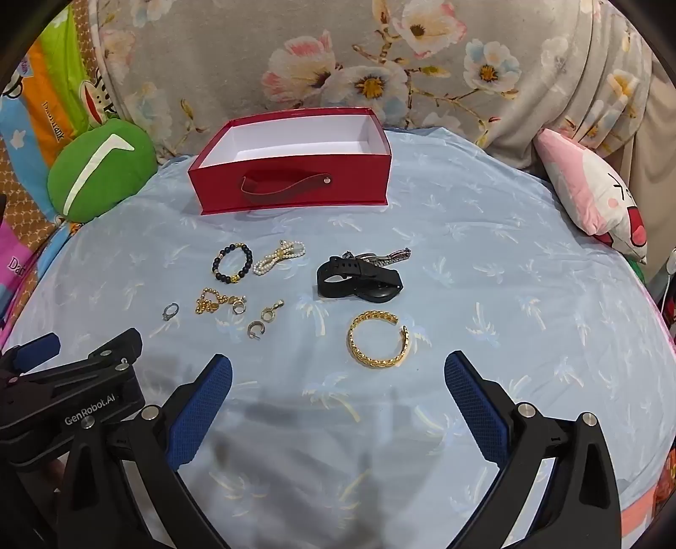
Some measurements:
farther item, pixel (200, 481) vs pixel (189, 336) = pixel (189, 336)
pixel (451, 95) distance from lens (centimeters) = 49
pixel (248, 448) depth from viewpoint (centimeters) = 17
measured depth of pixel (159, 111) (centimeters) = 47
